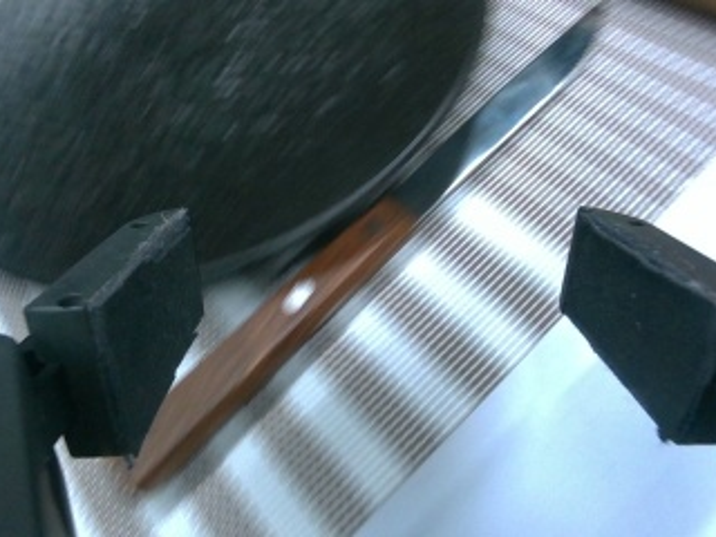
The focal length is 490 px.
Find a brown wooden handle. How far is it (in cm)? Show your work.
Location: (211, 394)
Opposite edges: (133, 472), (399, 207)
Apparent span = sqrt((399 - 133)^2 + (472 - 207)^2) = 375 px
Physical span: about 10.2 cm
Distance from the camera = focal length * physical span / apparent span = 490 * 10.2 / 375 = 13.3 cm
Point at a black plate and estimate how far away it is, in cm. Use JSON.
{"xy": [233, 108], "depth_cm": 16.8}
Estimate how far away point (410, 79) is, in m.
0.15
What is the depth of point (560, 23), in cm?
16.7
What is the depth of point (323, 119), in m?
0.15
